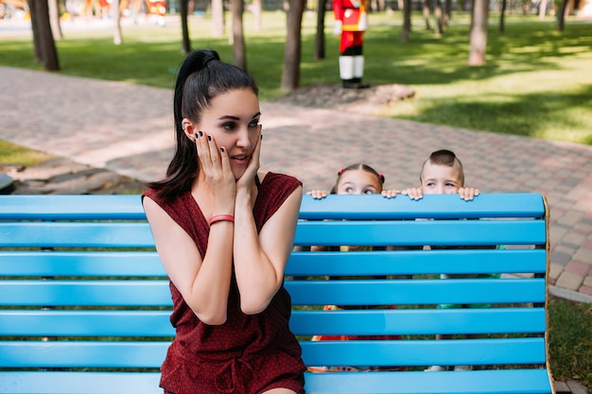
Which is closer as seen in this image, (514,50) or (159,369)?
(159,369)

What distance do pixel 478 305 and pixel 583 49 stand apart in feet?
64.5

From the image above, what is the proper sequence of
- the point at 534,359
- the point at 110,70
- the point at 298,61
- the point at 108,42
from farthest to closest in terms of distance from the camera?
the point at 108,42, the point at 110,70, the point at 298,61, the point at 534,359

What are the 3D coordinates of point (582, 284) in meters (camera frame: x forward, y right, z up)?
(3.86, 1.91, -0.59)

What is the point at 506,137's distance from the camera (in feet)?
26.6

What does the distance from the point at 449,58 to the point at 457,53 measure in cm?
168

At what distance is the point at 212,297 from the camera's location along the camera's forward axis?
1.71 m

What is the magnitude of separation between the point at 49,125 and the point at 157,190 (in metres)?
8.61

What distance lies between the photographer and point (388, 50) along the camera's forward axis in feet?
68.9

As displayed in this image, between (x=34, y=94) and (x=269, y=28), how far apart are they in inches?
995

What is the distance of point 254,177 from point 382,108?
8713 mm

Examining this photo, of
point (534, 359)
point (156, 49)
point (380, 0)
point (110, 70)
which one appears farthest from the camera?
point (380, 0)

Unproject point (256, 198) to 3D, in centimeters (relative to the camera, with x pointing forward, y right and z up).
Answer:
(190, -13, -1)

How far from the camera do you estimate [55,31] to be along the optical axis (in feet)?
104

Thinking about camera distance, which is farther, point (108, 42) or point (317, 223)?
point (108, 42)

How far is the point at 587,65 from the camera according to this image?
15.2 metres

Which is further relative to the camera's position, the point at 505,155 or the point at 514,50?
the point at 514,50

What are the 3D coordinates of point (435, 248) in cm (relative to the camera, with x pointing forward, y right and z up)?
(250, 60, -22)

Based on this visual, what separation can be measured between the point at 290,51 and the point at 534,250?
33.8 feet

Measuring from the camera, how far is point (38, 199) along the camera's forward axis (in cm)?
225

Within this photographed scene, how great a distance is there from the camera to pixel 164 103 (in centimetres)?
1150

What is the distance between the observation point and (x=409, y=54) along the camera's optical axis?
64.0ft

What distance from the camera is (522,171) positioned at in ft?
21.2
